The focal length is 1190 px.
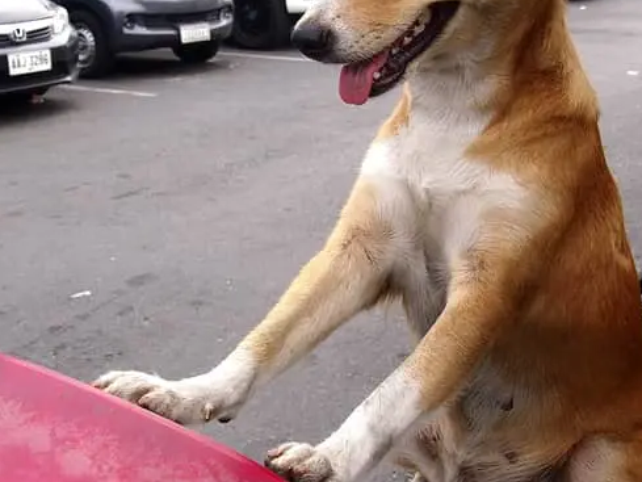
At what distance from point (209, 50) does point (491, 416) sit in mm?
10901

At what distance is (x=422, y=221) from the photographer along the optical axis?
2030 millimetres

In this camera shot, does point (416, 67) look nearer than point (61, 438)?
No

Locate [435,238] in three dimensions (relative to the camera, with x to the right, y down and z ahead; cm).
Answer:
(19, 0, 202)

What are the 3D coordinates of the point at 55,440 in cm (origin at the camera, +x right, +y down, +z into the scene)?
(-28, 21, 126)

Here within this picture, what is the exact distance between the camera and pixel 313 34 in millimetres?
2035

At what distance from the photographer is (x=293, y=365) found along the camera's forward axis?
198 cm

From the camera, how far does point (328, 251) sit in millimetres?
2063

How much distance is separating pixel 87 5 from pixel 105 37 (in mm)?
395

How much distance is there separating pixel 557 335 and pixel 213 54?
11076 millimetres

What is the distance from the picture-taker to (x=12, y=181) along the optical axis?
740 centimetres

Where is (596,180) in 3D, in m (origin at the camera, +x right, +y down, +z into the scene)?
(0.46, -0.10, 2.02)

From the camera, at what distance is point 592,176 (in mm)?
2006

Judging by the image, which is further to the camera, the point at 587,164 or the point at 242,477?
the point at 587,164

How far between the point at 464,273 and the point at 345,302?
259mm

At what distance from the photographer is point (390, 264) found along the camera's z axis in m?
2.09

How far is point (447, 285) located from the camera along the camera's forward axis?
204cm

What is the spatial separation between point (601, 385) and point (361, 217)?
495 millimetres

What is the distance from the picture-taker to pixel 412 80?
2.08m

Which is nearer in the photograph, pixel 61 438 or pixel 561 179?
pixel 61 438

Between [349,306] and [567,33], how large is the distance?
24.8 inches
